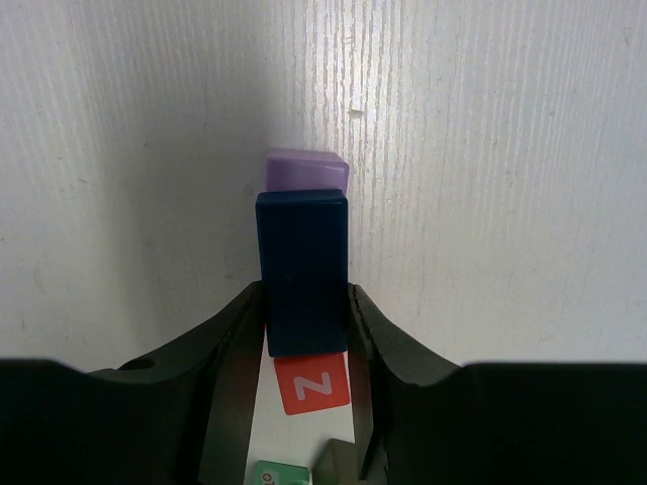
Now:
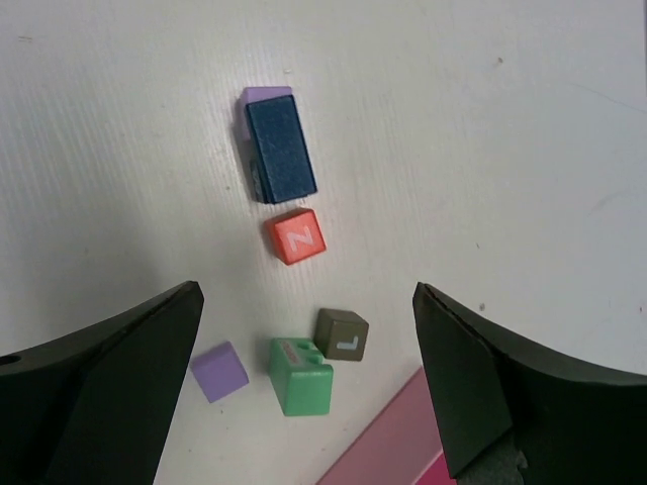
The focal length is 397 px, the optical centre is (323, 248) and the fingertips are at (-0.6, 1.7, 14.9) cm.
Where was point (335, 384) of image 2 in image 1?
out of view
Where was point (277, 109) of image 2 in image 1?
[308, 223]
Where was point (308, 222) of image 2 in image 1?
[331, 368]
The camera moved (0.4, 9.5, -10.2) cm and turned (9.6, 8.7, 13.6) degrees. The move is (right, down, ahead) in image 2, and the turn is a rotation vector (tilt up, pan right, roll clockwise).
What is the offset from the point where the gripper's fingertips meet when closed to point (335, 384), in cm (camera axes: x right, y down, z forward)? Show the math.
Match in image 1: out of view, so can't triangulate
Estimated depth ≈ 31.4 cm
Right of the camera = (x − centre x) × depth ÷ focal length = (335 − 323) × 31.4 ÷ 397 = 0.9 cm
Down from the camera = (y − centre y) × depth ÷ focal length = (384 − 248) × 31.4 ÷ 397 = 10.8 cm
Offset = (right, down, depth) − fingertips = (0.9, 10.8, 31.4) − (-0.6, 1.7, 14.9) = (1.5, 9.1, 16.5) cm
Is that point where the fingertips would close? no
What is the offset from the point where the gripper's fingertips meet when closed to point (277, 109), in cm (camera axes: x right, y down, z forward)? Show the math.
Match in image 1: (308, 223)
Lens distortion: small
With the camera's turn undone = (308, 223) rotated by (-9.6, -8.7, -13.6) degrees = (249, 301)
Parallax in y = 301 − 109 = 192 px
Pixels from centre = 301 − 248 = 53 px
Depth = (focal length × move down − pixels from centre × move ahead) ÷ parallax = (397 × 9.5 − 53 × (-10.2)) ÷ 192 = (3771.5 − (-540.6)) ÷ 192 = 4312.1 ÷ 192 = 22.5 cm
Right of the camera = (x − centre x) × depth ÷ focal length = (277 − 323) × 22.5 ÷ 397 = -2.6 cm
Down from the camera = (y − centre y) × depth ÷ focal length = (109 − 248) × 22.5 ÷ 397 = -7.9 cm
Offset = (right, down, depth) − fingertips = (-2.6, -7.9, 22.5) − (-0.6, 1.7, 14.9) = (-2.0, -9.6, 7.6) cm
Is that point where the fingertips would close? no
